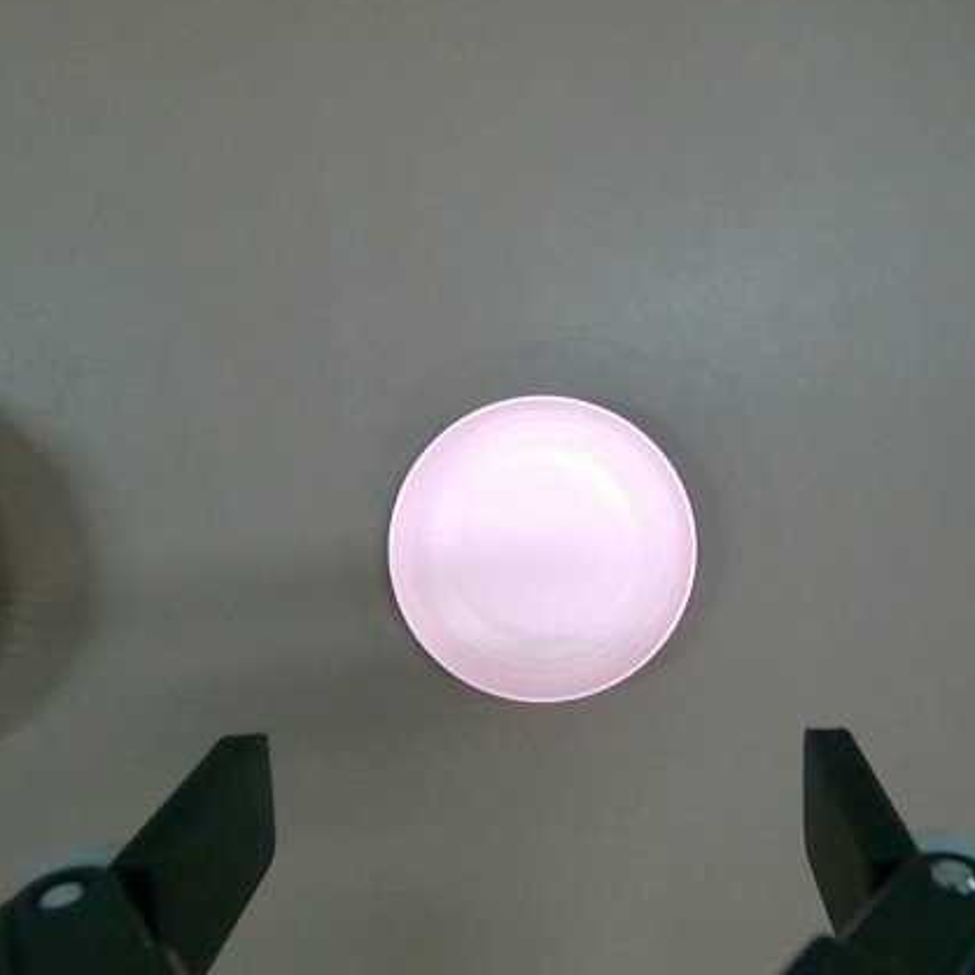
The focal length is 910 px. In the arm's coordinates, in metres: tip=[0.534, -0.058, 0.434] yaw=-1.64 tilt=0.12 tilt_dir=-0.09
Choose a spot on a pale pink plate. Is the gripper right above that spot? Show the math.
Pale pink plate: pixel (542, 525)
Spot straight below the gripper: (575, 510)
Gap right in the picture ≈ -0.022 m
Gap up in the picture ≈ -0.011 m
Picture right, in the arm's axes = (cos(yaw), sin(yaw)) = (cos(-1.64), sin(-1.64)) = (-0.069, -0.998)
Picture up, in the arm's axes = (-sin(yaw), cos(yaw)) = (0.998, -0.069)
Move = gap right × picture right + gap up × picture up = -0.022 × (-0.069, -0.998) + (-0.011) × (0.998, -0.069) = (-0.009, 0.023) m
Goal = tip + move = (0.534, -0.058) + (-0.009, 0.023) = (0.525, -0.035) m
Length of the move = √((-0.009)² + 0.023²) = 0.025 m
Lined up (within 0.02 m)? 0.025 ≥ 0.02, so no
